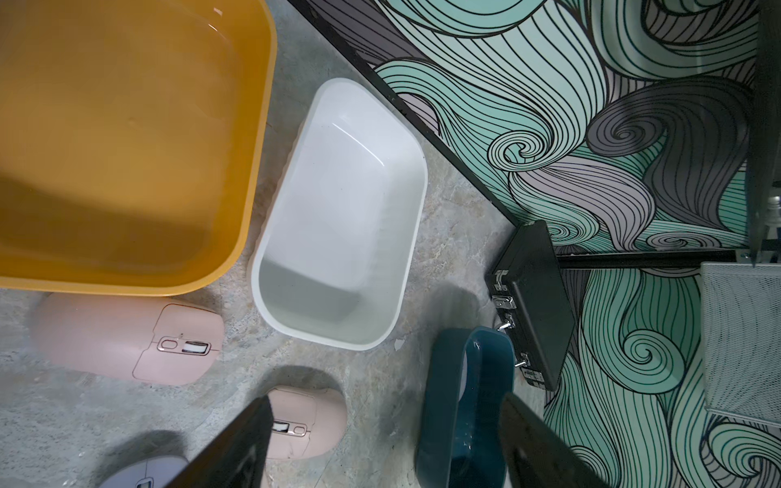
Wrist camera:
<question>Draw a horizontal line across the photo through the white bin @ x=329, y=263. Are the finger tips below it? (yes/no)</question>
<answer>Yes.</answer>
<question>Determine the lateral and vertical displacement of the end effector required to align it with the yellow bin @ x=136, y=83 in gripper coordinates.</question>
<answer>19.8 cm left, 10.0 cm up.</answer>
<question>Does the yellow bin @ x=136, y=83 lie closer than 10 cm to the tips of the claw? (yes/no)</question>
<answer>No.</answer>
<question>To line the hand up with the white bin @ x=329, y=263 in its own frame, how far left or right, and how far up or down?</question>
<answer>6.6 cm left, 7.3 cm down.</answer>
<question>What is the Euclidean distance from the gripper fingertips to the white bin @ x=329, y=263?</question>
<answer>24.2 cm.</answer>
